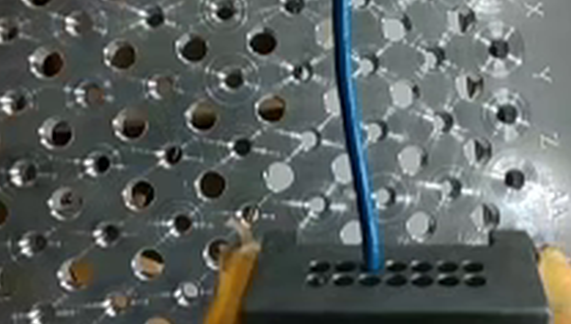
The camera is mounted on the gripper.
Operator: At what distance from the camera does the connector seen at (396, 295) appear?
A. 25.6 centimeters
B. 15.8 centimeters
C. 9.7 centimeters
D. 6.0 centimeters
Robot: C
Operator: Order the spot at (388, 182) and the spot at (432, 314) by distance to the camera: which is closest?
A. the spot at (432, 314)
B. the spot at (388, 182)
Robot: A
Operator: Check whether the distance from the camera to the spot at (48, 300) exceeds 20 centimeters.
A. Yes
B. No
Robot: A
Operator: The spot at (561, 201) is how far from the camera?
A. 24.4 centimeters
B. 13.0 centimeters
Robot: A
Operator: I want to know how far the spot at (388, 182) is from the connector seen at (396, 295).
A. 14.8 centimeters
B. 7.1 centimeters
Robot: A
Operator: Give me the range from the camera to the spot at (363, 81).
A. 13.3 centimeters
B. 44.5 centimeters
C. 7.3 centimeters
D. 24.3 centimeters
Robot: D
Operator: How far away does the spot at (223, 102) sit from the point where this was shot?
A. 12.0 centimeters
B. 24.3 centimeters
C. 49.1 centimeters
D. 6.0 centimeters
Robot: B
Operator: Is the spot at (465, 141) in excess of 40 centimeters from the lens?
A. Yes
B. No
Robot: B
